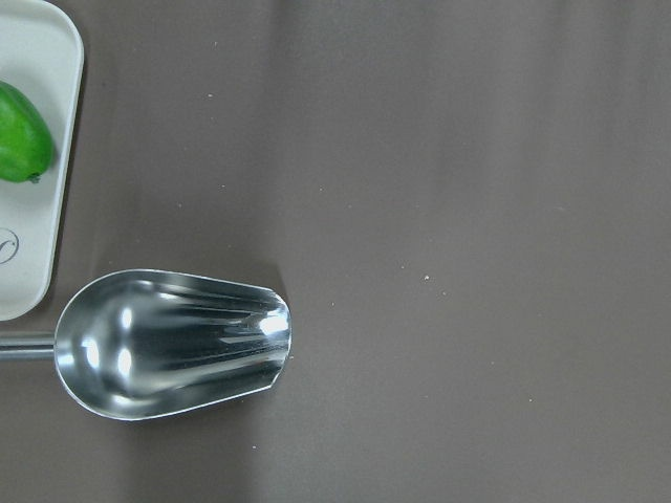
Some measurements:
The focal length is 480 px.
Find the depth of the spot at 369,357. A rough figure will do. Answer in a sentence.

Relative to the camera, the spot at 369,357 sits at a depth of 0.36 m.

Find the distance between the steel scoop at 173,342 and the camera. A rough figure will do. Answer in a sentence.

The steel scoop at 173,342 appears at a camera distance of 0.33 m.

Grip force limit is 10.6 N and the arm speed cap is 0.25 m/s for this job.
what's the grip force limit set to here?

The grip force limit is 10.6 N.

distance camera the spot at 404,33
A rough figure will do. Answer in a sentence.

The spot at 404,33 appears at a camera distance of 0.35 m.

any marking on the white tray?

Yes, there's a small dark circular logo with a curvy mark inside it.

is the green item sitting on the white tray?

Yes, the green item is resting on the white tray.

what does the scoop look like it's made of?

Shiny metal, likely stainless steel

